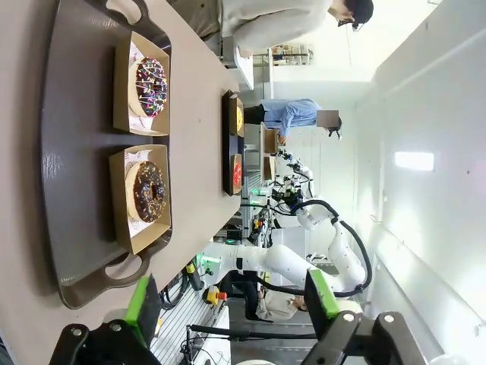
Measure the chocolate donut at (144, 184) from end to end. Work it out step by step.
Actual size ≈ 8.9 cm
Edges: (145, 161), (145, 221)
Size in the image = 221 − 161 = 60 px
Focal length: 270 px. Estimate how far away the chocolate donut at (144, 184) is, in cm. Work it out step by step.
Depth = focal length × actual size ÷ size in the image = 270 × 8.9 ÷ 60 = 40.0 cm
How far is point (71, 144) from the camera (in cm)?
27.1
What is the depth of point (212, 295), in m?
1.23
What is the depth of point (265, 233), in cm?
310.5
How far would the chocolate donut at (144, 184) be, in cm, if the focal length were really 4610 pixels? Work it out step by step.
Depth = focal length × actual size ÷ size in the image = 4610 × 8.9 ÷ 60 = 683.8 cm
